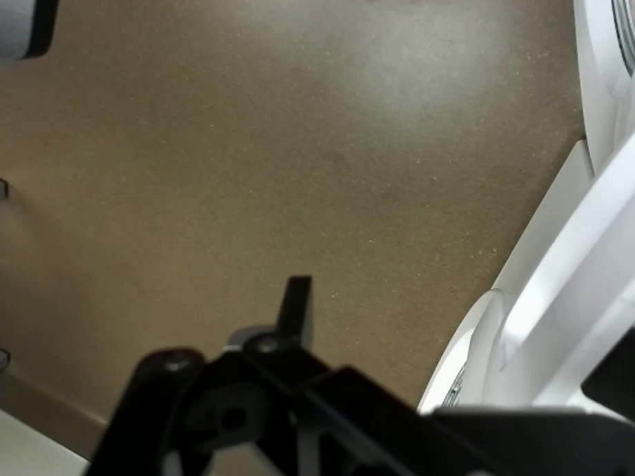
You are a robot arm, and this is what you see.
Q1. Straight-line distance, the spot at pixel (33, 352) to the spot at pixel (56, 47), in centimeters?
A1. 101.8

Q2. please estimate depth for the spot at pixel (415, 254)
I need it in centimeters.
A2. 107.7

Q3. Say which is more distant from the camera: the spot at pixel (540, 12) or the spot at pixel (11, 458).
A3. spot at pixel (11, 458)

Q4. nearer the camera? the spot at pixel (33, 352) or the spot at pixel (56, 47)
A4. spot at pixel (56, 47)

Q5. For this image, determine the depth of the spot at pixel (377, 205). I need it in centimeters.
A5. 106.5

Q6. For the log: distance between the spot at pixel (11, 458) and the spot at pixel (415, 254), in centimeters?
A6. 144.5

